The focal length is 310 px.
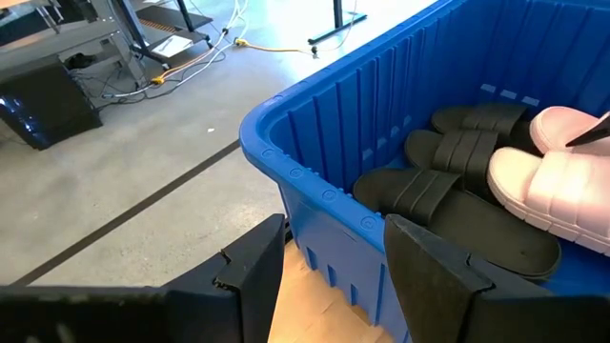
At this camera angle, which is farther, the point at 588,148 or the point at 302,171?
the point at 588,148

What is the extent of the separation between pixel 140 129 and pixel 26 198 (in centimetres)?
77.4

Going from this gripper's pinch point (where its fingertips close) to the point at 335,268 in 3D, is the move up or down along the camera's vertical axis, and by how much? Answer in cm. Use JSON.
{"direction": "down", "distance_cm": 7.3}

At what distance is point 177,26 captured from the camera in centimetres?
337.0

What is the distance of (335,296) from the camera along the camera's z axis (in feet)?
1.149

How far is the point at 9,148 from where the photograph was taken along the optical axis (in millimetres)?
2240

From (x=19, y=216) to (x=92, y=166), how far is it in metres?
0.450

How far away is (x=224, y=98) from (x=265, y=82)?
1.166 feet

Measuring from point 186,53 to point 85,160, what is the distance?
1458 mm

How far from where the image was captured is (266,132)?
0.263 meters

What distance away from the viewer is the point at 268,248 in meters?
0.077

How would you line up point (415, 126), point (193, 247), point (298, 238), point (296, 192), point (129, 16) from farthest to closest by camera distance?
point (129, 16)
point (193, 247)
point (415, 126)
point (298, 238)
point (296, 192)

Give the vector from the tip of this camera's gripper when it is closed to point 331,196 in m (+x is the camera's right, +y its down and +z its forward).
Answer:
(0.005, -0.005, 0.087)

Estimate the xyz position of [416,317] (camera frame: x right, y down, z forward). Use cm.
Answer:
(2.9, 3.8, 8.2)

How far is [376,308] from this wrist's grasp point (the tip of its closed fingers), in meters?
0.205

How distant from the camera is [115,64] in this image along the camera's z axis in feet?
8.597

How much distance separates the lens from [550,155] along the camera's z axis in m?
0.360

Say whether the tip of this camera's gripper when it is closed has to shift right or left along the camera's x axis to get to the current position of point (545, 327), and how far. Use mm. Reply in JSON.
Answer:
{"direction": "right", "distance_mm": 23}

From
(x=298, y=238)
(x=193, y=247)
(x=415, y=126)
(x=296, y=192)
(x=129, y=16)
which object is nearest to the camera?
(x=296, y=192)

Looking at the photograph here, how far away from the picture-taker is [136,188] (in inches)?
69.13

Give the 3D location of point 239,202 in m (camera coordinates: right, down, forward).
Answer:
(-0.348, 0.142, 1.574)

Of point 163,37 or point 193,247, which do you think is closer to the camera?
point 193,247

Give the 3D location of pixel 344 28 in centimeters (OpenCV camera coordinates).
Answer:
(34.8, -139.1, 291.0)

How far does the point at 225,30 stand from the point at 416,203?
3.529 m

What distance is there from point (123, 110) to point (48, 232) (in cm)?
118.0

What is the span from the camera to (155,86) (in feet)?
8.761
